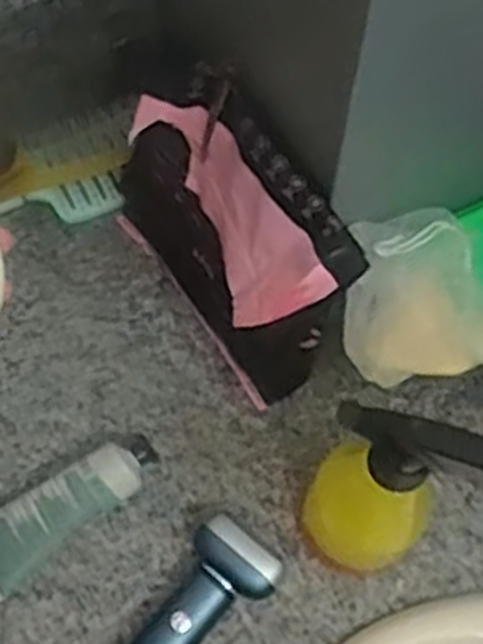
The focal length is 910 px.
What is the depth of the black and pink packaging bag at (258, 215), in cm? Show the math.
Edge pixels: (140, 95), (318, 344)
Actual size ≈ 19.5 cm
Size in the image = sqrt((318 - 140)^2 + (344 - 95)^2) = 306 px
Distance from the camera = focal length * actual size / size in the image = 910 * 19.5 / 306 = 58.0 cm
